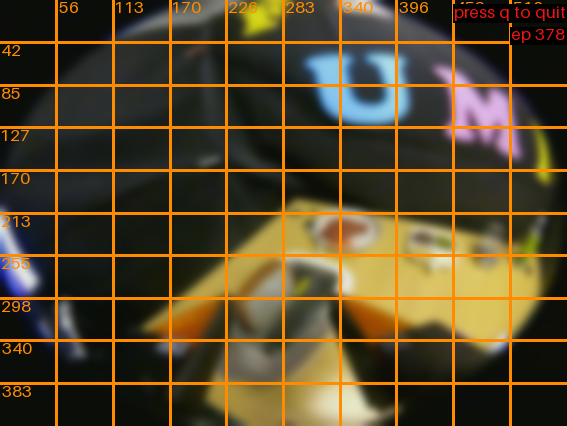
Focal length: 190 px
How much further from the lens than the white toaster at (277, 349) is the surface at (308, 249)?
0.386 m.
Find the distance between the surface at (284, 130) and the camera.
0.702 m.
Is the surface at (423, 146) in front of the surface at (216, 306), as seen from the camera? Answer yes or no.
No.
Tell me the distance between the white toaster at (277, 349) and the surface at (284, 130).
0.767 m.
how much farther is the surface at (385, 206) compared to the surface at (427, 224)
0.119 m.
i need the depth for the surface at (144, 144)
0.528 m.
